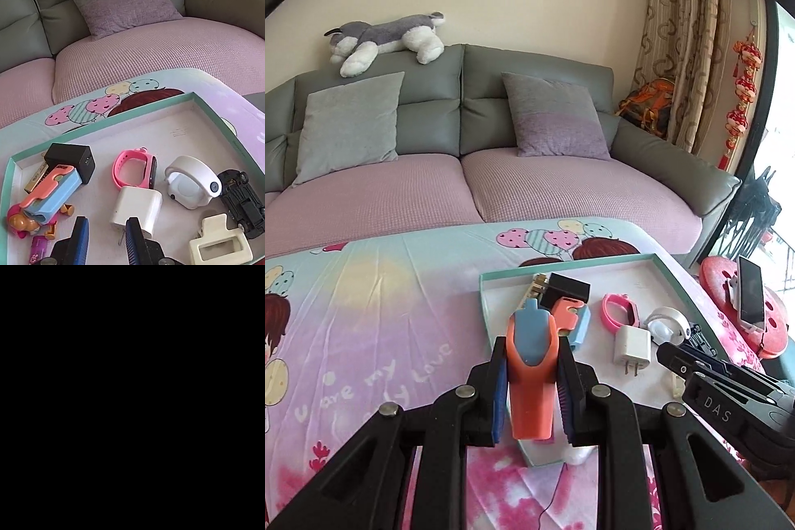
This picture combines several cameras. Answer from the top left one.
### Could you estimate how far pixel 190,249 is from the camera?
15.3 cm

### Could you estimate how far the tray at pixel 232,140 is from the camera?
23.1 cm

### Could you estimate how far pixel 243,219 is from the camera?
16.0 cm

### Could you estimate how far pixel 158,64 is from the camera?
52.0 cm

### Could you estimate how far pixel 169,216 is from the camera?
20.0 cm

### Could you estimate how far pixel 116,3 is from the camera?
74.4 cm

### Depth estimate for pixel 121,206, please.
18.9 cm

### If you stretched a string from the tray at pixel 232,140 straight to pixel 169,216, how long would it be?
11.5 cm

